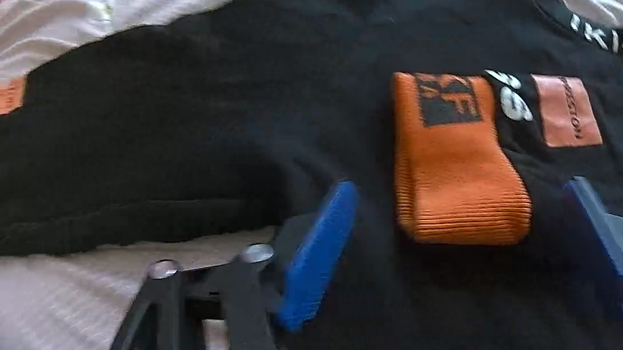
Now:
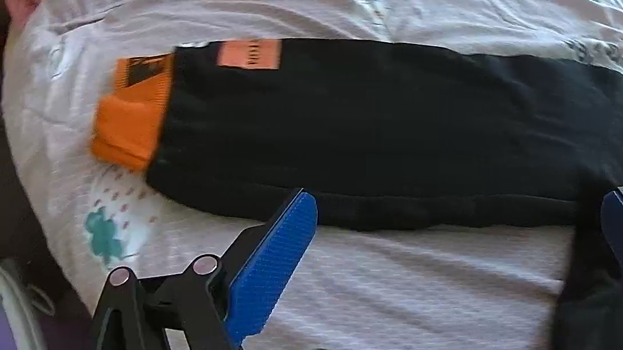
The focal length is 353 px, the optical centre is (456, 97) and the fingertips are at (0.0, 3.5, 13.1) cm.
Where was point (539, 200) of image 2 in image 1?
[189, 204]
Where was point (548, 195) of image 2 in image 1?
[201, 195]
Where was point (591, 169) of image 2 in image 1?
[266, 141]
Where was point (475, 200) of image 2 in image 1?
[120, 212]
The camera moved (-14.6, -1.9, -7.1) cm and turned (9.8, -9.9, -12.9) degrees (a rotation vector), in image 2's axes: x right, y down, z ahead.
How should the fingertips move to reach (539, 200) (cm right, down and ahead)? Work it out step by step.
Same point in image 1: (189, 204)
Lens distortion: too large to triangulate
Estimated depth ≈ 18.8 cm
Right of the camera ≈ 4.7 cm
Down from the camera ≈ 5.8 cm
Offset = (right, down, depth) - fingertips = (4.7, 5.8, 18.8) - (0.0, 3.5, 13.1) = (4.7, 2.3, 5.7) cm
Between the fingers? no
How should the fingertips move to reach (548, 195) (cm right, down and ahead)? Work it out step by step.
Same point in image 1: (201, 195)
Lens distortion: too large to triangulate
Estimated depth ≈ 19.1 cm
Right of the camera ≈ 5.2 cm
Down from the camera ≈ 5.6 cm
Offset = (right, down, depth) - fingertips = (5.2, 5.6, 19.1) - (0.0, 3.5, 13.1) = (5.2, 2.1, 6.0) cm
Between the fingers? no
